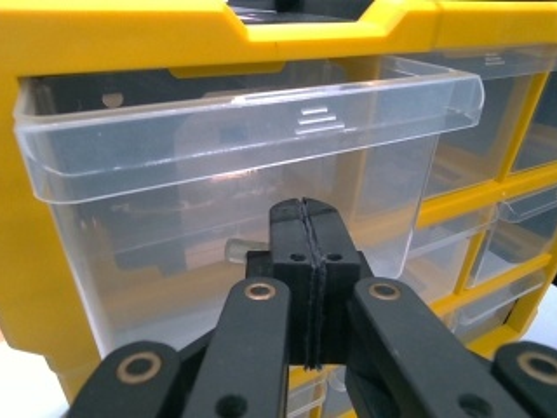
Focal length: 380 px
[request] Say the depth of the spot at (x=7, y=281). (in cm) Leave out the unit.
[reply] 10.5
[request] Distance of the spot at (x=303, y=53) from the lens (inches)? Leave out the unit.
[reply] 4.7
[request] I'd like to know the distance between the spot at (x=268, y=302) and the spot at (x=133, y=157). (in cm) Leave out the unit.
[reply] 3.6
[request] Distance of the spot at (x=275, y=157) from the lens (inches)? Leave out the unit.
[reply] 3.2
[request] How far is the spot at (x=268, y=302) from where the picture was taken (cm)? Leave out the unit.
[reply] 7.1
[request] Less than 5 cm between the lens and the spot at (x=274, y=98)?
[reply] No.
